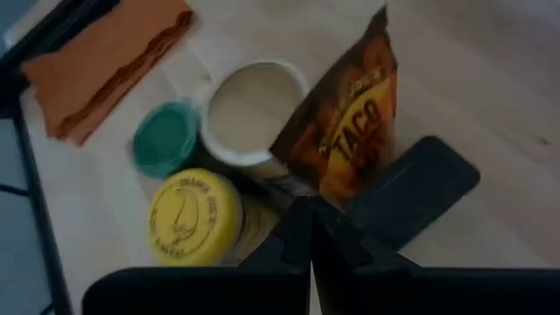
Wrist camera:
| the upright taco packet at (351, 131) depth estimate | 15.0 cm |
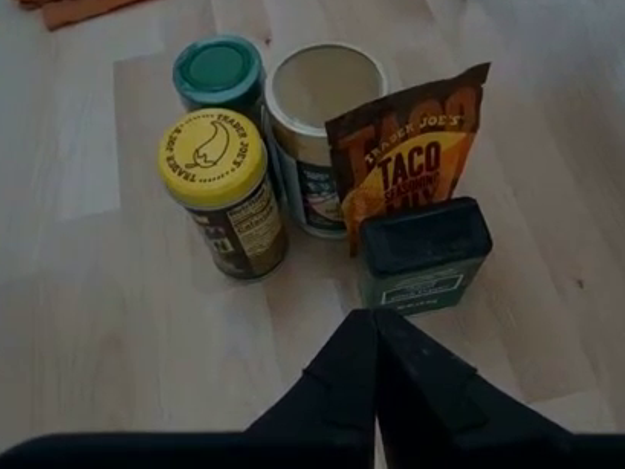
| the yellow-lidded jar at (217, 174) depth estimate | 22.0 cm |
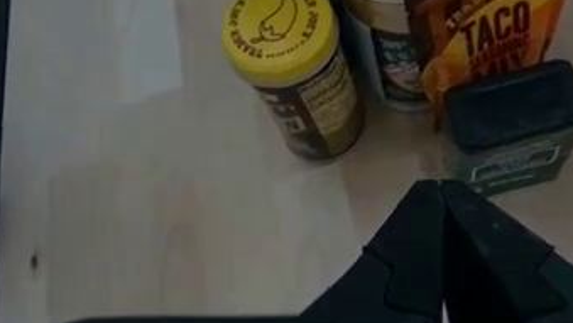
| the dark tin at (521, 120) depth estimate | 21.4 cm |
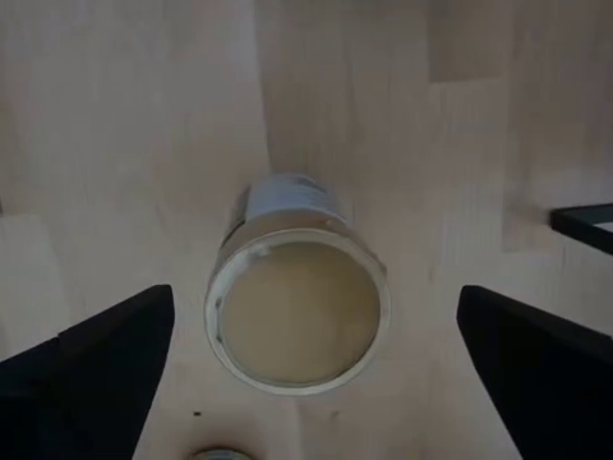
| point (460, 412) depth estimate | 28.8 cm |
